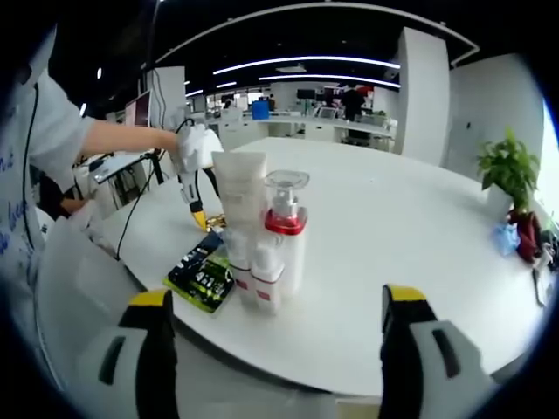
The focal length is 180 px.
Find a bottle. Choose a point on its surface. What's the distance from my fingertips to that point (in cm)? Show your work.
Where the fingertips would meet: pixel (293, 283), depth ≈ 12.8 cm
Bottle: pixel (266, 270), depth ≈ 16.0 cm
Ahead = object depth - fingertip depth = 16.0 - 12.8 = 3.2 cm
Right of the fingertips ≈ -2.1 cm
Down from the fingertips ≈ 0.1 cm
Total distance = √(ahead² + right² + down²) = √(3.2² + (-2.1)² + 0.1²) = 3.8 cm
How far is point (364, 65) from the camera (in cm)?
339.5
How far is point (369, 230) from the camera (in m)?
0.344
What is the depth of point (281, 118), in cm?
269.2
